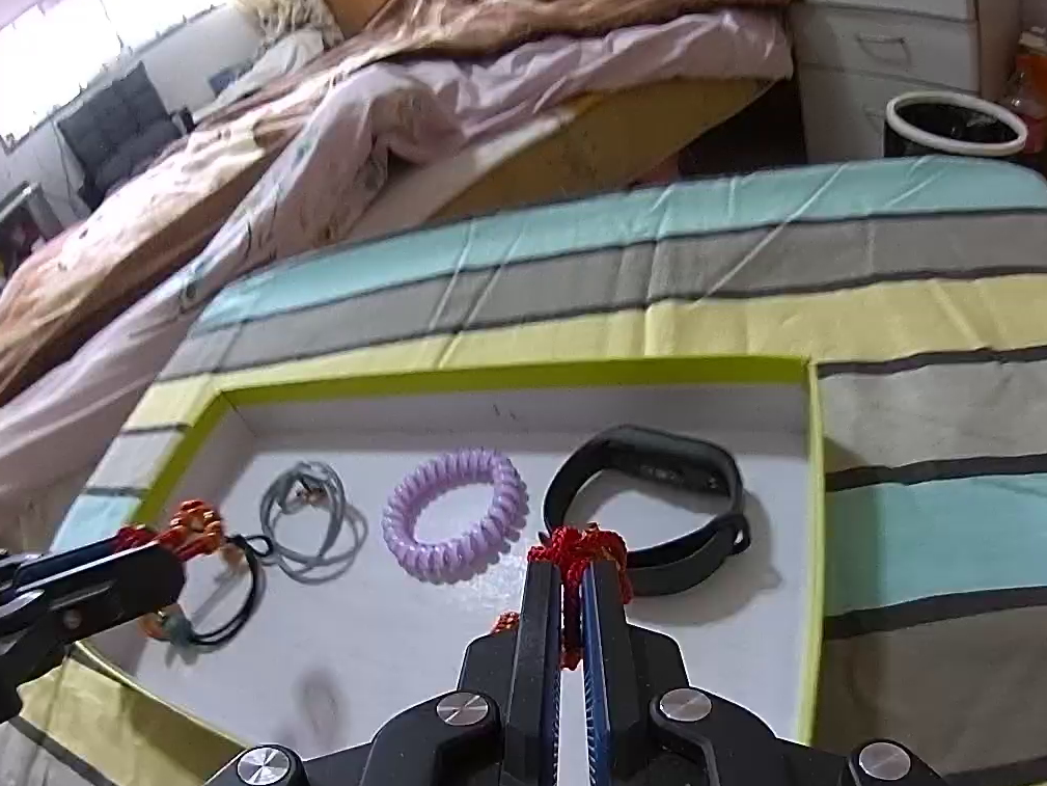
Should I advise someone starting from the purple coil to search to the left in the image for the black wristband?

No

On a mirror-reversed display of this view, which side of the black wristband would the purple coil show up on, right or left?

Right

